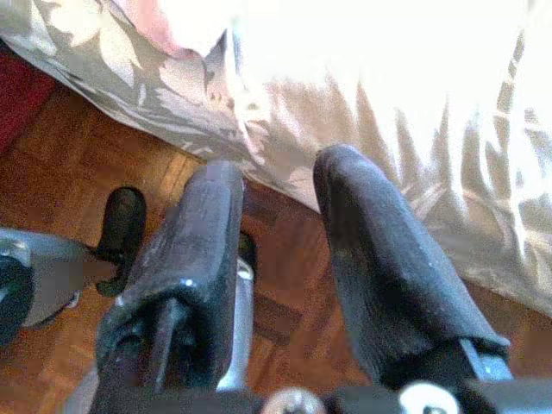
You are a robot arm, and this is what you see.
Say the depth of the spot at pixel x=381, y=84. 23.8cm
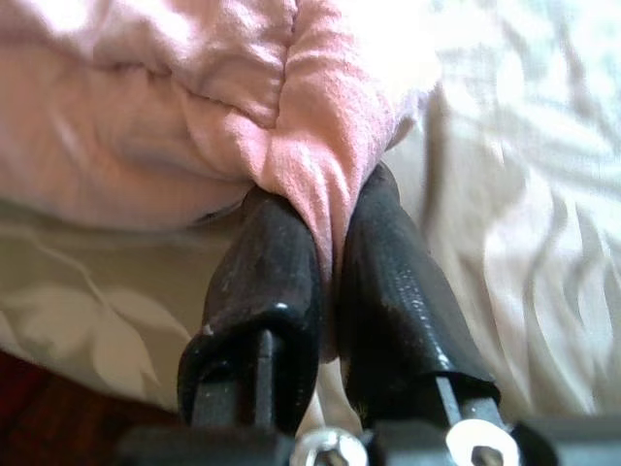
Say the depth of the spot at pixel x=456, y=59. 17.7cm
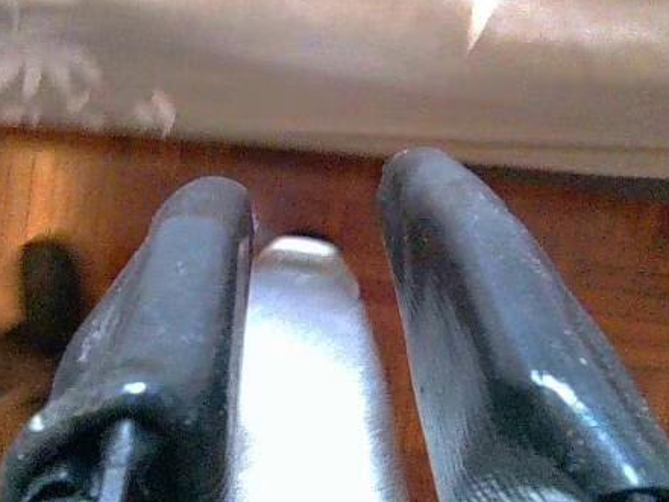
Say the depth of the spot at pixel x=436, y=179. 8.0cm
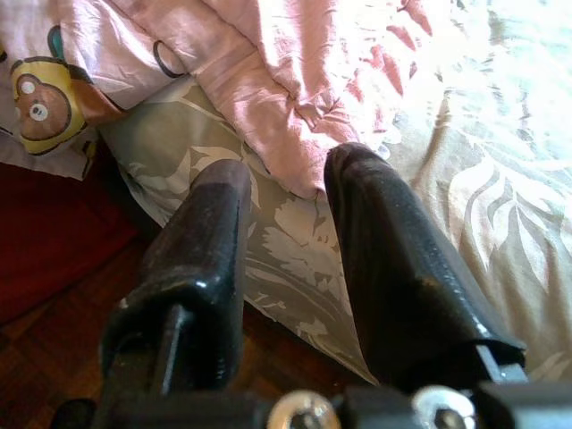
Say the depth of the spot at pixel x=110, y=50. 28.3cm
